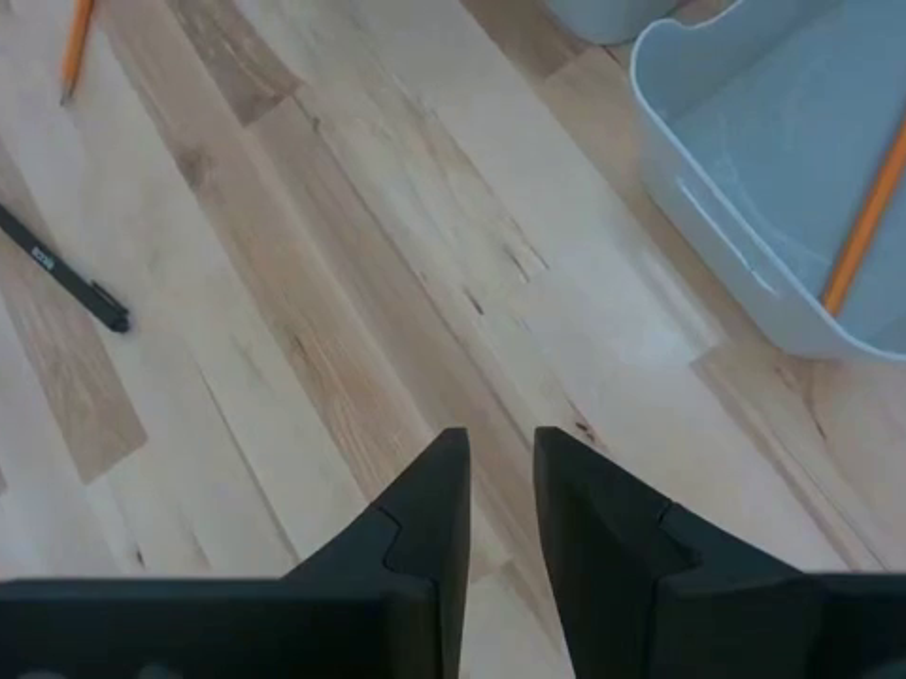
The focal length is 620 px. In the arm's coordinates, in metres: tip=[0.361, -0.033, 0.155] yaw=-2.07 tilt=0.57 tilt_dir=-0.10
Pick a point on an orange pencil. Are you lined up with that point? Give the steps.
Orange pencil: pixel (852, 263)
Spot straight below the gripper: (557, 445)
Offset right in the picture ~ 0.120 m
Offset up in the picture ~ 0.074 m
Picture right, in the arm's axes = (cos(yaw), sin(yaw)) = (cos(-2.07), sin(-2.07)) = (-0.479, -0.878)
Picture up, in the arm's axes = (-sin(yaw), cos(yaw)) = (0.878, -0.479)
Move = offset right * picture right + offset up * picture up = 0.120 * (-0.479, -0.878) + 0.074 * (0.878, -0.479) = (0.007, -0.141) m
New position = tip + move = (0.361, -0.033) + (0.007, -0.141) = (0.368, -0.174) m
Length of the move = sqrt(0.007**2 + (-0.141)**2) = 0.141 m
Lined up (within 0.02 m)? 0.141 >= 0.02, so no
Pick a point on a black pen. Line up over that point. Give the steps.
Black pen: pixel (85, 291)
Spot straight below the gripper: (557, 445)
Offset right in the picture ~ -0.255 m
Offset up in the picture ~ 0.083 m
Picture right, in the arm's axes = (cos(yaw), sin(yaw)) = (cos(-2.07), sin(-2.07)) = (-0.479, -0.878)
Picture up, in the arm's axes = (-sin(yaw), cos(yaw)) = (0.878, -0.479)
Move = offset right * picture right + offset up * picture up = -0.255 * (-0.479, -0.878) + 0.083 * (0.878, -0.479) = (0.195, 0.184) m
New position = tip + move = (0.361, -0.033) + (0.195, 0.184) = (0.556, 0.151) m
Length of the move = sqrt(0.195**2 + 0.184**2) = 0.268 m
Lined up to begin with (within 0.02 m)? 0.268 >= 0.02, so no
